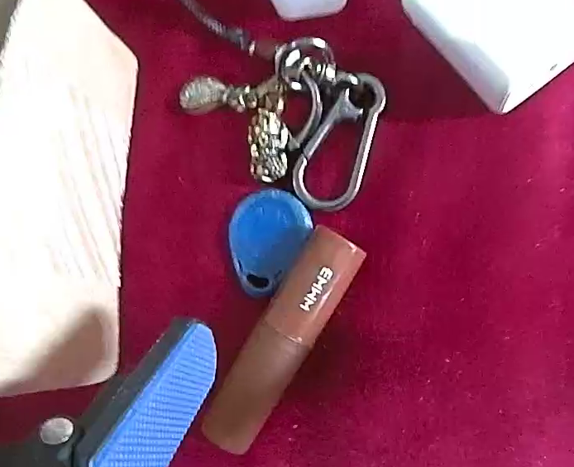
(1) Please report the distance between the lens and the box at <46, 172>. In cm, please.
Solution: Around 12.9 cm.
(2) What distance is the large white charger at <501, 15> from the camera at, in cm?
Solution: Around 12.5 cm.
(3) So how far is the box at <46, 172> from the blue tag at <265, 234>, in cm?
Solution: Around 6.8 cm.
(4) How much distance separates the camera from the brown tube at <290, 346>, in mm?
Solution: Around 141 mm.
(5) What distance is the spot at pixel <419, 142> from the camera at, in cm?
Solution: Around 15.1 cm.
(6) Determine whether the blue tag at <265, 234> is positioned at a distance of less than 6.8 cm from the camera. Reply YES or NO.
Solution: NO.
